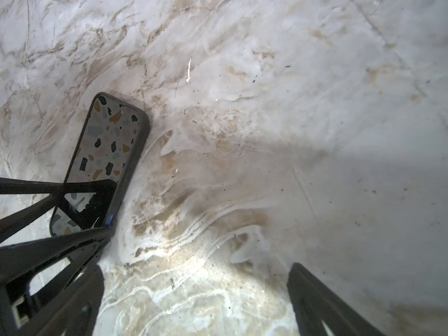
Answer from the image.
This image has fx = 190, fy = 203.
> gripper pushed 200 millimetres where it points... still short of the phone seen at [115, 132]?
no
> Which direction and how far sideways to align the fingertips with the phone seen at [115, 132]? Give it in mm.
Estimate: 73 millimetres to the left.
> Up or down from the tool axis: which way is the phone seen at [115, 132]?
The gripper should go up.
